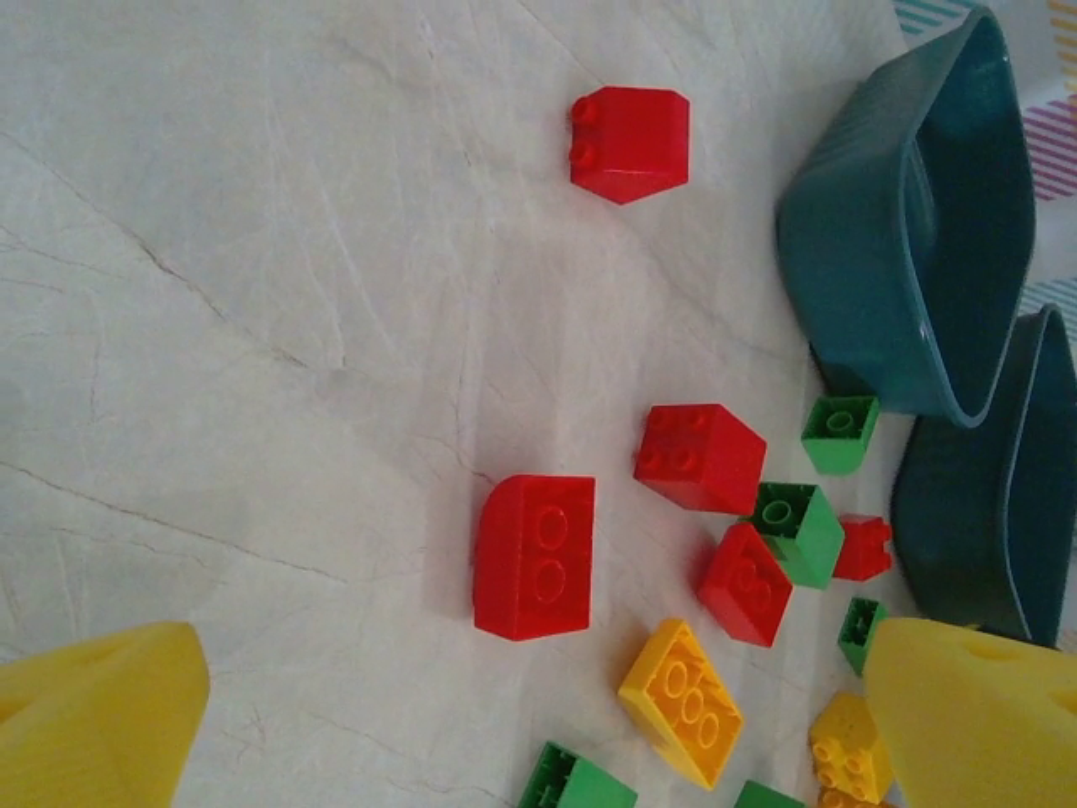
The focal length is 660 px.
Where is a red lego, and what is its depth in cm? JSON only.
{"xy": [630, 130], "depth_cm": 23.1}
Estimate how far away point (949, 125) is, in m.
0.436
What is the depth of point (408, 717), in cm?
19.1
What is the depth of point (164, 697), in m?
0.083
